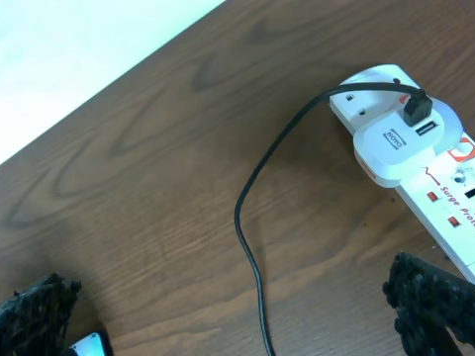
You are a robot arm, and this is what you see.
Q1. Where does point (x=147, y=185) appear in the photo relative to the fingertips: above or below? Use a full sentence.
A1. In the photo, point (x=147, y=185) is above the fingertips.

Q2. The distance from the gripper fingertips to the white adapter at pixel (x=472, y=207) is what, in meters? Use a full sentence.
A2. From the end effector fingertips to the white adapter at pixel (x=472, y=207) it is 0.232 m.

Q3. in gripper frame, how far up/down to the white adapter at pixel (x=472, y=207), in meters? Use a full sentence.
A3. The gripper's vertical error to the white adapter at pixel (x=472, y=207), expressed in its own frame, is 0.045 m down.

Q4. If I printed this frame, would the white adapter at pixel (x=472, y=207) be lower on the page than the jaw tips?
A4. No.

